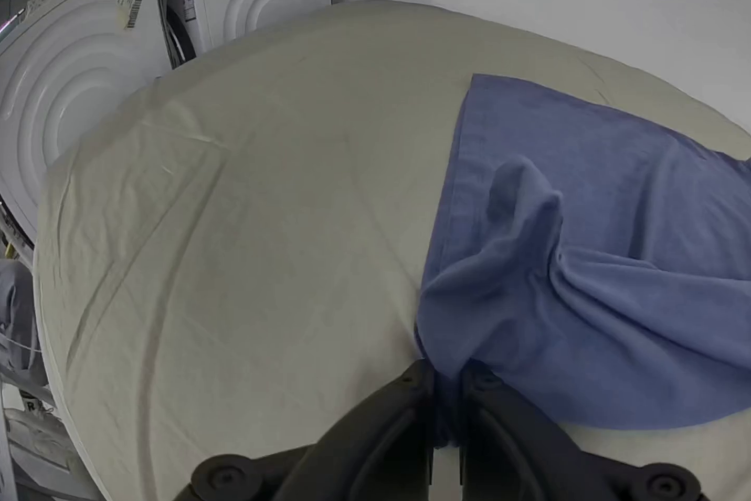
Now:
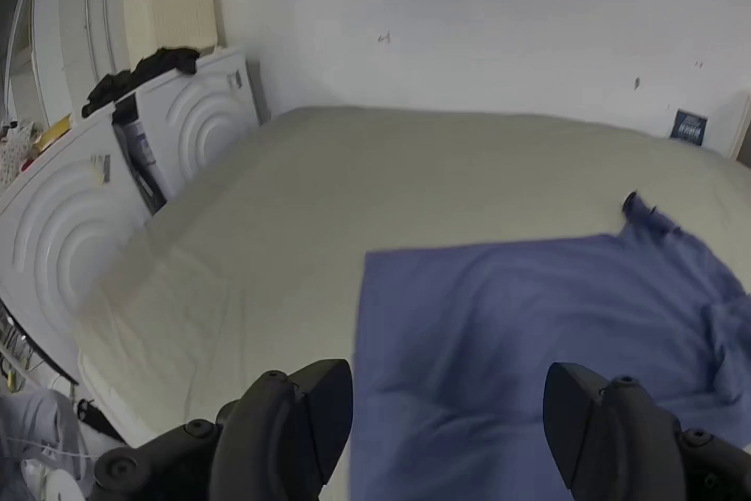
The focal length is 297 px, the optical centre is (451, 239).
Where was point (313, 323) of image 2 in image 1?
[324, 232]
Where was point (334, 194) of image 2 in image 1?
[414, 64]
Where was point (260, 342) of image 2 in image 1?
[212, 245]
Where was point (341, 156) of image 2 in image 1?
[430, 38]
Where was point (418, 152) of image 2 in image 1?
[533, 58]
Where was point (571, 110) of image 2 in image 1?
[694, 89]
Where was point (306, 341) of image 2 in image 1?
[297, 267]
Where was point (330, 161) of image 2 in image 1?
[414, 38]
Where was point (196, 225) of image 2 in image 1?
[212, 77]
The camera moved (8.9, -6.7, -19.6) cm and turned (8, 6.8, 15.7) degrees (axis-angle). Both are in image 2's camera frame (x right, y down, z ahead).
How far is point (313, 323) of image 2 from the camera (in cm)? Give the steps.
Same point in image 1: (324, 232)
Lens distortion: too large to triangulate
Depth ~ 35.2 cm
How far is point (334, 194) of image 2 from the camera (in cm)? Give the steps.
Same point in image 1: (414, 64)
Lens distortion: too large to triangulate
Depth ~ 57.2 cm
